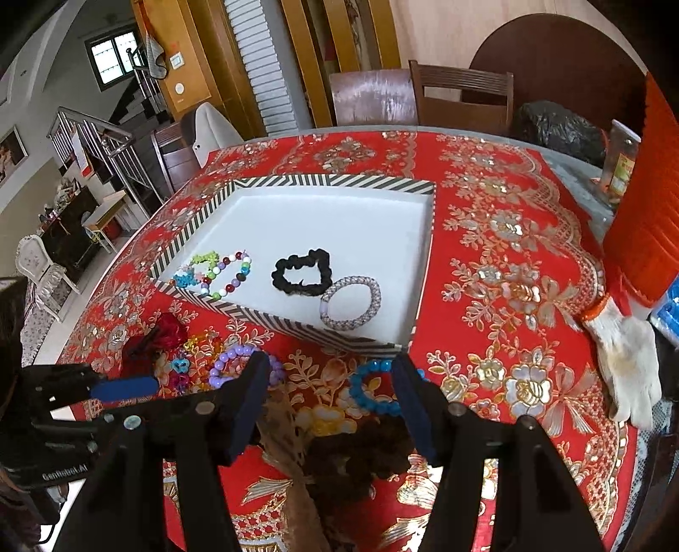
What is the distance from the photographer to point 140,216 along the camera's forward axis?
2072 millimetres

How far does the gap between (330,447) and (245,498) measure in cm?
8.8

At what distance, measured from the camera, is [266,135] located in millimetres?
1162

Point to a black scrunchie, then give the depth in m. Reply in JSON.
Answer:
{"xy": [304, 272], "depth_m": 0.281}

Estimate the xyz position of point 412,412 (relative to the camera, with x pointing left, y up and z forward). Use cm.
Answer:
(-3.1, -4.5, 8.6)

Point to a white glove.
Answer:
[628,361]

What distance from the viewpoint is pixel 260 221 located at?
1.191ft

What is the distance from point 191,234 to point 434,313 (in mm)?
350

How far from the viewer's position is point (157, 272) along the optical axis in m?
0.30

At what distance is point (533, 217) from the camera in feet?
0.89

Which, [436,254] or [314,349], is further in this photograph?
[436,254]

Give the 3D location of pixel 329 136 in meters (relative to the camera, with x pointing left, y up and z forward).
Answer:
(-0.004, 0.362, 0.533)

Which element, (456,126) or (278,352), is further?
(456,126)

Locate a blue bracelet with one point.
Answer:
[374, 387]

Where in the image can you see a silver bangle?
(350,308)

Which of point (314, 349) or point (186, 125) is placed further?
point (186, 125)

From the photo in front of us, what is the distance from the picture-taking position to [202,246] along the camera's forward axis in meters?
0.36

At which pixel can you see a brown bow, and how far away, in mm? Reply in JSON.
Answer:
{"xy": [357, 459], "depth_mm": 145}

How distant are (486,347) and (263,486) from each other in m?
0.22

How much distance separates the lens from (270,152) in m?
0.56

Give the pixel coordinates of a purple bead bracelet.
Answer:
(238, 361)

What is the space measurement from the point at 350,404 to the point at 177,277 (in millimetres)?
275

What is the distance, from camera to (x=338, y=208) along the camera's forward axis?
1.128 feet
